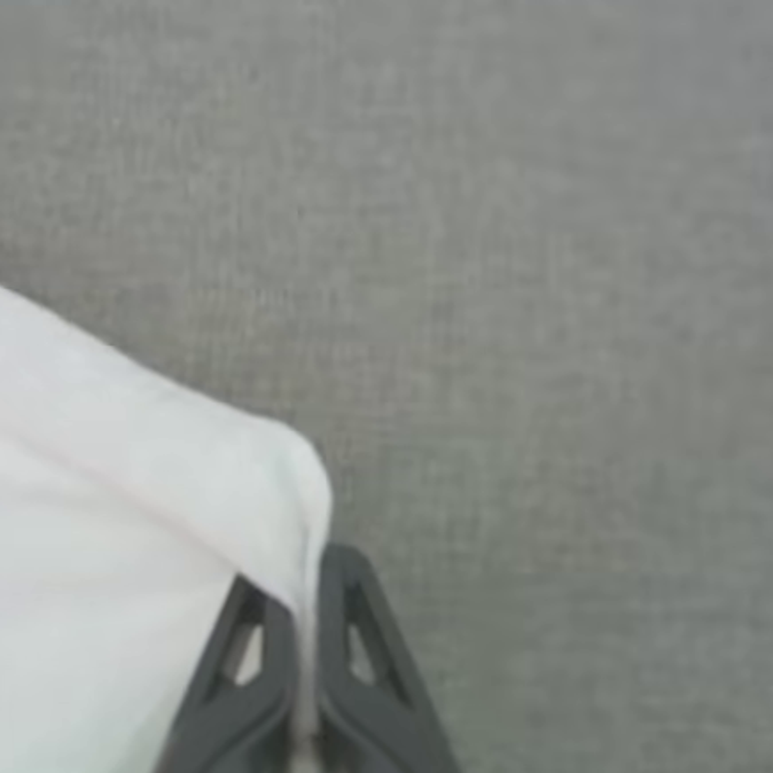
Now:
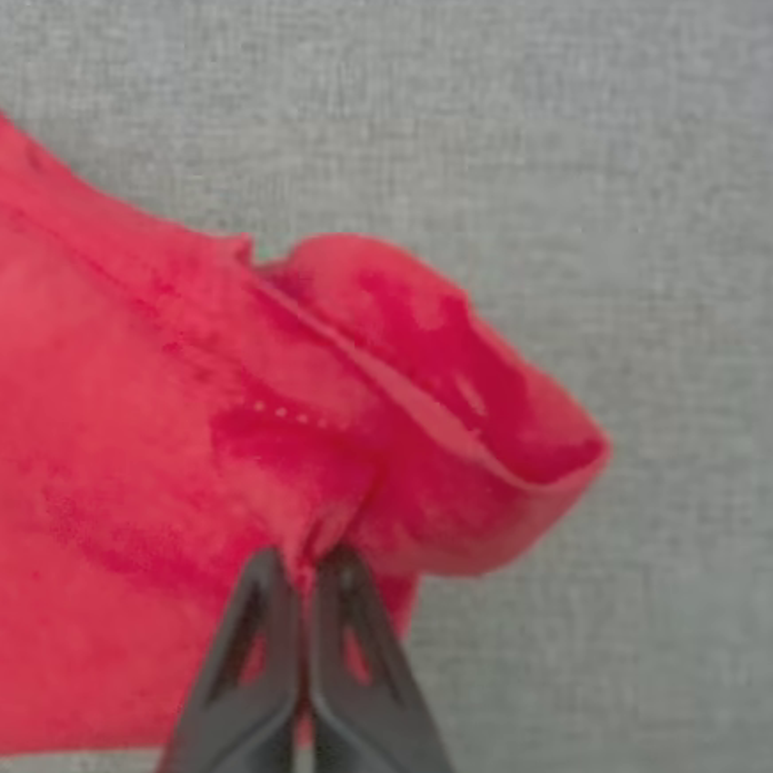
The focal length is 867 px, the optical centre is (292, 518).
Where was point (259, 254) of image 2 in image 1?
hidden
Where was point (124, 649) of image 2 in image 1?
out of view
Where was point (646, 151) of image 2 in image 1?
out of view
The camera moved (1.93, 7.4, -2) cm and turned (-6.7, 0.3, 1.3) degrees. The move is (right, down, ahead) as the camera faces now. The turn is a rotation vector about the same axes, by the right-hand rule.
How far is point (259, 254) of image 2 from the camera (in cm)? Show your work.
Same point in image 1: hidden, so can't triangulate
Depth ≈ 18.2 cm
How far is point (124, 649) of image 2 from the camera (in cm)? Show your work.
Same point in image 1: out of view, so can't triangulate
Depth ≈ 17.1 cm
